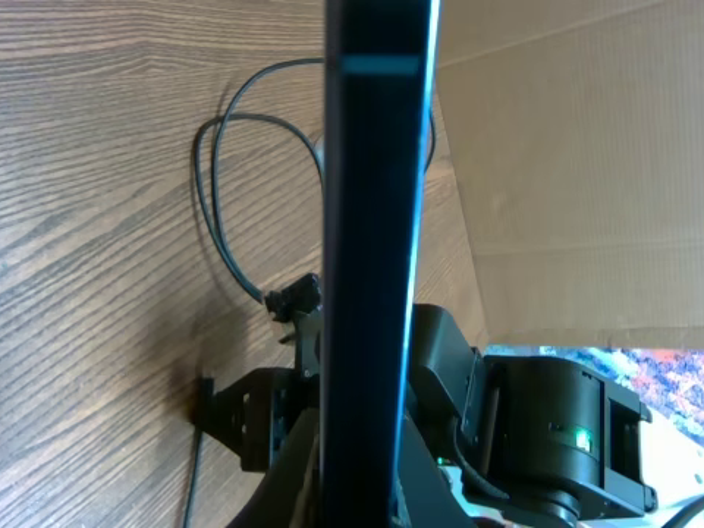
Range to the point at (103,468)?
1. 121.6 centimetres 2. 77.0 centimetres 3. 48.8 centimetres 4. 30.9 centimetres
4

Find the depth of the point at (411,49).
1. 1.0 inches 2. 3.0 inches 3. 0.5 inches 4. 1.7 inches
4

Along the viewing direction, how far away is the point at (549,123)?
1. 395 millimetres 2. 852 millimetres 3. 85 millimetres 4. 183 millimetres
2

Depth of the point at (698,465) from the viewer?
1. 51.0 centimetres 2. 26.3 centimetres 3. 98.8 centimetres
2

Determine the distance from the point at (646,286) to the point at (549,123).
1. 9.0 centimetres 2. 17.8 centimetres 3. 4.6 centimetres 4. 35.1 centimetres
4

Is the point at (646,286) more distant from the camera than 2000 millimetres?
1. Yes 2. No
2

